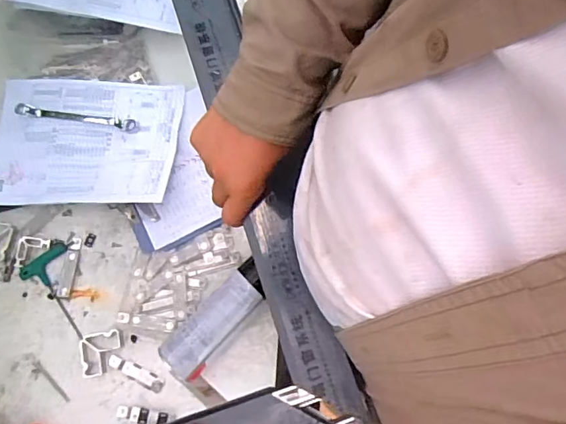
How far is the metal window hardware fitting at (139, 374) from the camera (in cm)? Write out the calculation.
Edge pixels: (108, 357), (162, 388)
Actual size parallel to the image plane ~ 8.8 cm
Apparent size = sqrt((162 - 108)**2 + (388 - 357)**2) = 62 px
Focal length ~ 480 px
Depth = focal length * actual size / apparent size = 480 * 8.8 / 62 = 68.1 cm
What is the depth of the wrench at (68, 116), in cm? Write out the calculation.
Edge pixels: (15, 108), (137, 126)
Actual size parallel to the image plane ~ 19.4 cm
Apparent size = sqrt((137 - 15)**2 + (126 - 108)**2) = 123 px
Depth = focal length * actual size / apparent size = 480 * 19.4 / 123 = 75.7 cm
